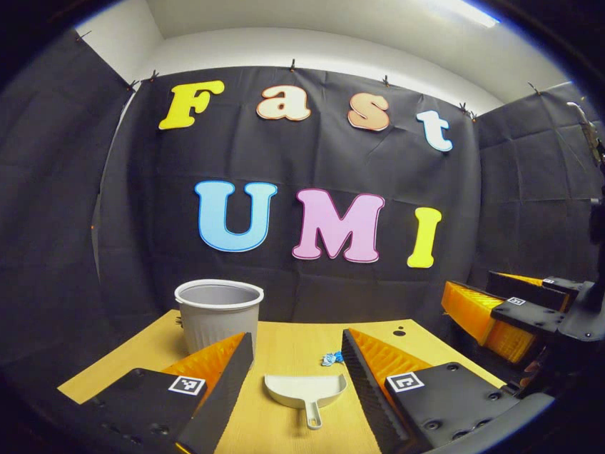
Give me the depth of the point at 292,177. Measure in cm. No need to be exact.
84cm.

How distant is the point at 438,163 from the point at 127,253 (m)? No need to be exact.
1.45m.

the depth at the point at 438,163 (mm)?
875mm.

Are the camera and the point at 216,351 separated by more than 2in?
Yep.

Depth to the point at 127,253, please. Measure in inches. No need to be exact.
30in.

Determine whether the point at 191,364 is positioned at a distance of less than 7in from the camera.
Yep.

